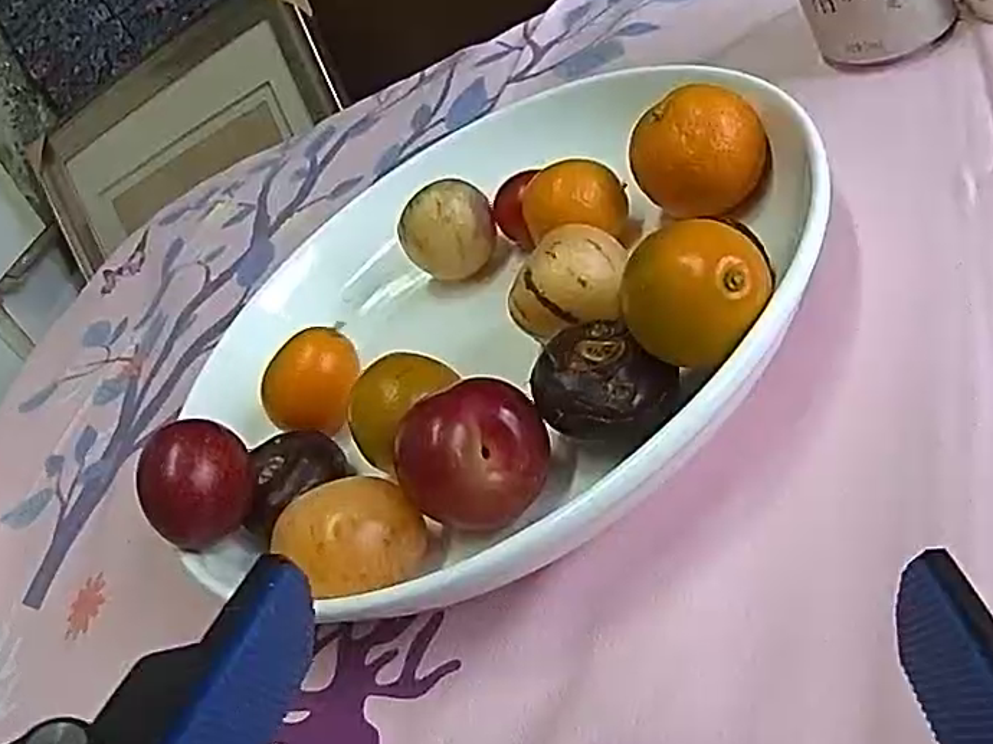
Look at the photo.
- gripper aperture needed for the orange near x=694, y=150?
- about 0.045 m
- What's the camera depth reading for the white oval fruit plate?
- about 0.380 m
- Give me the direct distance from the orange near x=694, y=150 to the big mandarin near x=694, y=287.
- about 0.085 m
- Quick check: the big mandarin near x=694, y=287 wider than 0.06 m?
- no
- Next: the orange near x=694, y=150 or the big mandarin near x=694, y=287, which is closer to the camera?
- the big mandarin
